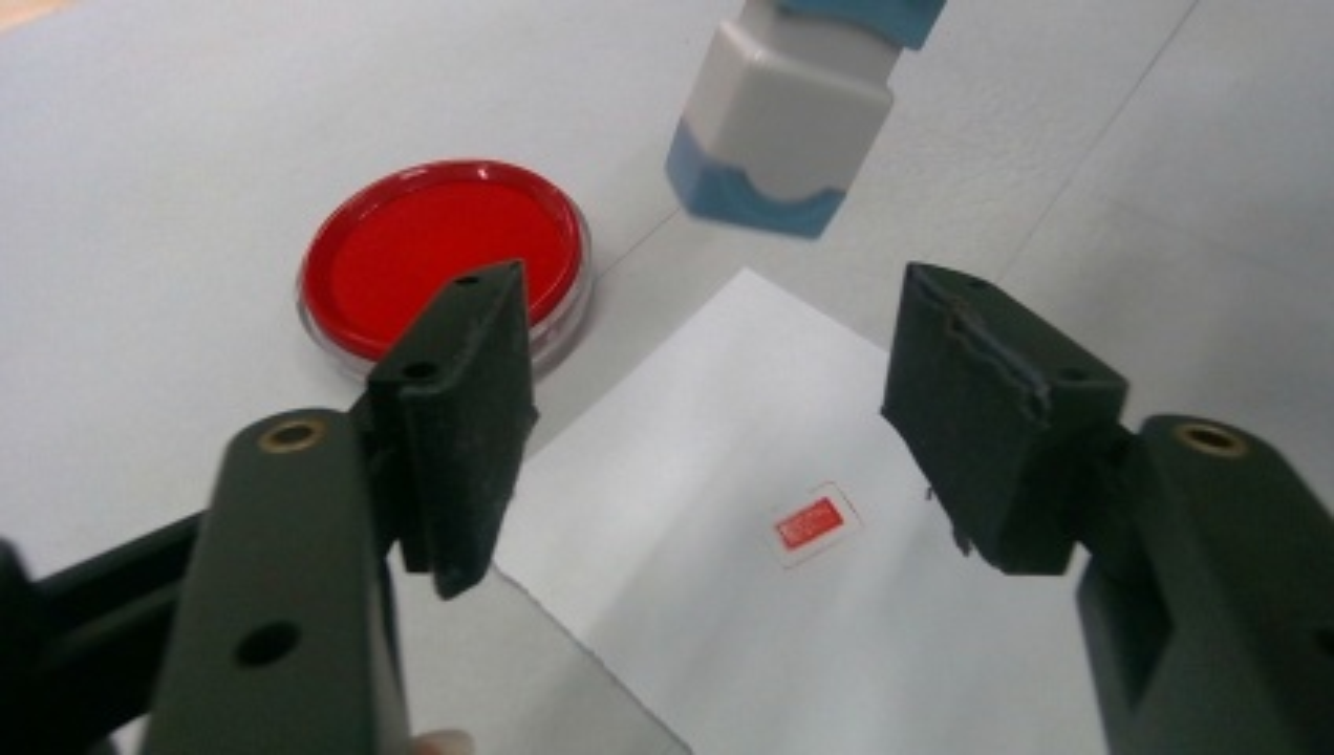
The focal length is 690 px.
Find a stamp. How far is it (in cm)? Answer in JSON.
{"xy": [784, 117], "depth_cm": 9.3}
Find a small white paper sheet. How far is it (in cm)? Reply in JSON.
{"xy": [740, 552], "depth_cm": 15.0}
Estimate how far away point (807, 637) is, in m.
0.139
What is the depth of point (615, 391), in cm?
17.6
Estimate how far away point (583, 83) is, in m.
0.259
